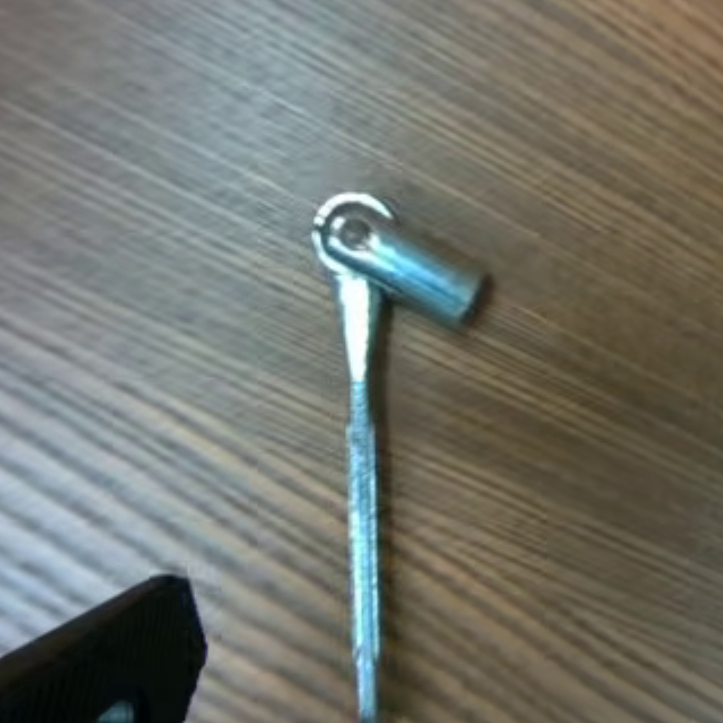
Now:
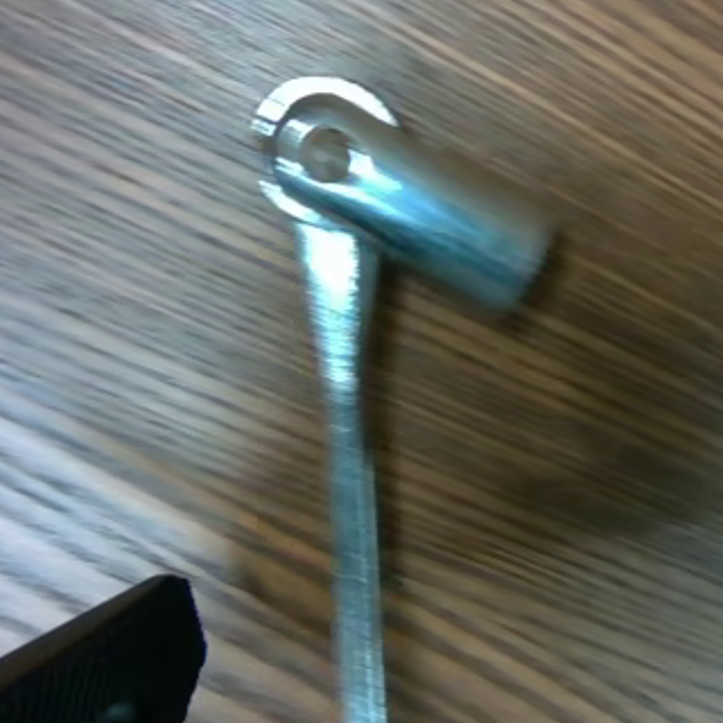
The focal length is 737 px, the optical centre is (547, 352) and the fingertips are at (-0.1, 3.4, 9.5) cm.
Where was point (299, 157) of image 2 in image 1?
[338, 236]
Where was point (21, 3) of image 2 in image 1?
[172, 148]
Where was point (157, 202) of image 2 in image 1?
[246, 265]
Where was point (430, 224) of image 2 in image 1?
[413, 274]
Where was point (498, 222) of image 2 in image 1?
[452, 272]
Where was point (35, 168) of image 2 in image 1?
[176, 245]
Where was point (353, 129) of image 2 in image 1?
[370, 221]
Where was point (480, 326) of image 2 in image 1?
[444, 342]
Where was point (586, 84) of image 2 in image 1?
[511, 196]
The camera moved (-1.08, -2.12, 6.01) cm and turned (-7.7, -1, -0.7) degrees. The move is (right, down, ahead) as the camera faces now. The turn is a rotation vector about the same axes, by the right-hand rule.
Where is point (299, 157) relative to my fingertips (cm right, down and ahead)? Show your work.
Match in image 1: (338, 236)
Lens distortion: small
Without the rotation = (338, 236) rotated by (7.7, 1, 0.7) degrees = (348, 130)
Disparity in x = 348 - 299 = 49 px
Pixels from centre = 348 - 547 = -199 px
Depth = (focal length × move right - pixels from centre × move ahead) / disparity = (737 × (-1.08) - (-199) × 6.01) / 49 = (-795.96 - (-1195.99)) / 49 = 400.03 / 49 = 8.2 cm
Right of the camera = (x - centre x) × depth / focal length = (299 - 547) × 8.2 / 737 = -2.8 cm
Down from the camera = (y - centre y) × depth / focal length = (157 - 352) × 8.2 / 737 = -2.2 cm
From the fingertips = (right, down, depth) - fingertips = (-2.8, -2.2, 8.2) - (-0.1, 3.4, 9.5) = (-2.7, -5.6, -1.3) cm
Between the fingers? no
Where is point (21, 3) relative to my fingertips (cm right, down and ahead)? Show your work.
Match in image 1: (172, 148)
Lens distortion: small
Without the rotation = (172, 148) rotated by (7.7, 1, 0.7) degrees = (174, 34)
Disparity in x = 174 - 21 = 153 px
Pixels from centre = 174 - 547 = -373 px
Depth = (focal length × move right - pixels from centre × move ahead) / disparity = (737 × (-1.08) - (-373) × 6.01) / 153 = (-795.96 - (-2241.73)) / 153 = 1445.77 / 153 = 9.4 cm
Right of the camera = (x - centre x) × depth / focal length = (21 - 547) × 9.4 / 737 = -6.7 cm
Down from the camera = (y - centre y) × depth / focal length = (3 - 352) × 9.4 / 737 = -4.5 cm
From the fingertips = (right, down, depth) - fingertips = (-6.7, -4.5, 9.4) - (-0.1, 3.4, 9.5) = (-6.6, -7.9, -0.1) cm
Between the fingers? no
